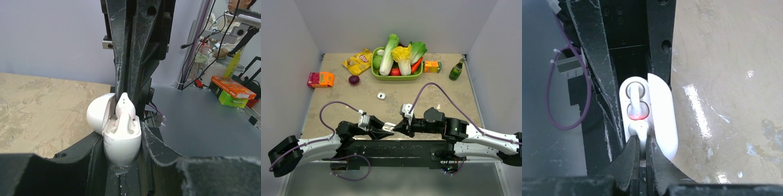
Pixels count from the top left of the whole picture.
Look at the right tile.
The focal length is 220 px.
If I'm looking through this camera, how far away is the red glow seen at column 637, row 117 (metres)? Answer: About 0.155 metres.
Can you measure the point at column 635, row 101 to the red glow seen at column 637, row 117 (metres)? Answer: About 0.011 metres.
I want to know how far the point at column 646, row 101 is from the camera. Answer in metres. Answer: About 0.157 metres.
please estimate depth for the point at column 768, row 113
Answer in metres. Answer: About 0.395 metres.
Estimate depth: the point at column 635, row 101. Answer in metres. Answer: About 0.155 metres.
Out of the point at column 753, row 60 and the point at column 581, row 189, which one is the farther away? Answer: The point at column 753, row 60.
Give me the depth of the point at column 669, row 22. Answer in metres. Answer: About 0.161 metres.
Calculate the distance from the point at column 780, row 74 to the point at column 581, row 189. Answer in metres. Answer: About 0.474 metres.
